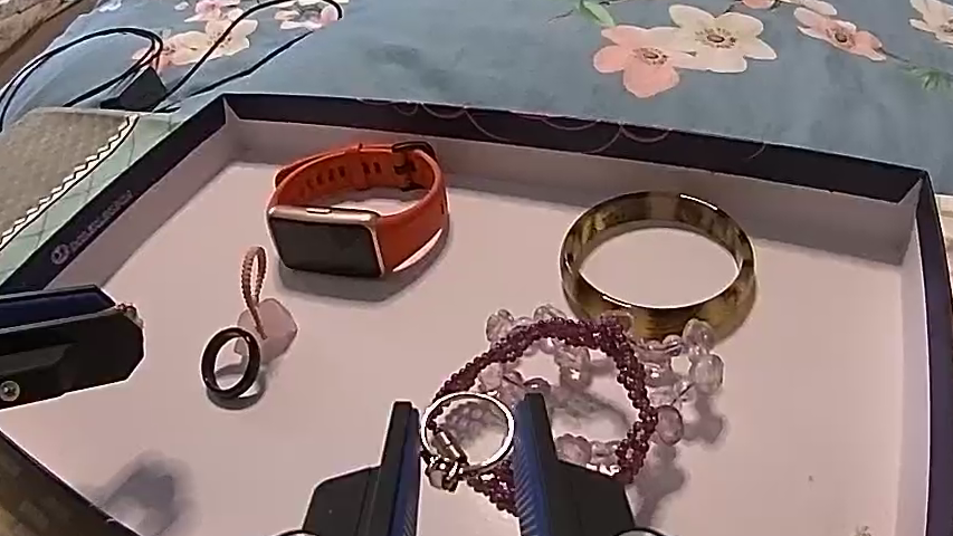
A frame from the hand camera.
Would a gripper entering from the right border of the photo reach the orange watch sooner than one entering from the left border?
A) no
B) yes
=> A)
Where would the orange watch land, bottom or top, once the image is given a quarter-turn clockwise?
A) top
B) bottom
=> A)
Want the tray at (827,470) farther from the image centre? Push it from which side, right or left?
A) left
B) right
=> A)
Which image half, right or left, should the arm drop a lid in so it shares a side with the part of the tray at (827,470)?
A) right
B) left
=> A)
